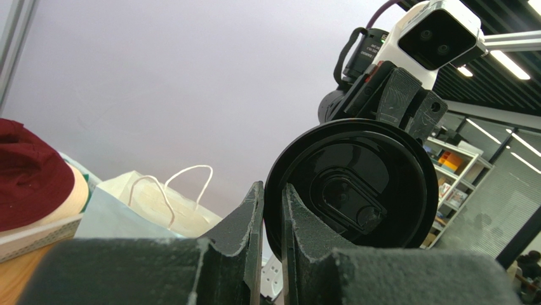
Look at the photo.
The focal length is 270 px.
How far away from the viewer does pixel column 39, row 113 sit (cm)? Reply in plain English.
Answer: Pixel column 39, row 113 has a depth from the camera of 74 cm.
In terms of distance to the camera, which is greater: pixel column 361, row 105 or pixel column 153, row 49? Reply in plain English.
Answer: Of the pair pixel column 361, row 105 and pixel column 153, row 49, the one farther out is pixel column 153, row 49.
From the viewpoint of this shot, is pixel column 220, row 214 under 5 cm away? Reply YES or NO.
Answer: NO
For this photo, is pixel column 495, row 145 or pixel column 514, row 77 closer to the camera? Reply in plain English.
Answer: Looking at pixel column 495, row 145 and pixel column 514, row 77, what sits nearer the lens is pixel column 514, row 77.
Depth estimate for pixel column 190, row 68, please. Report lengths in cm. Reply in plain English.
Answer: Measured from the camera, pixel column 190, row 68 is 74 cm away.
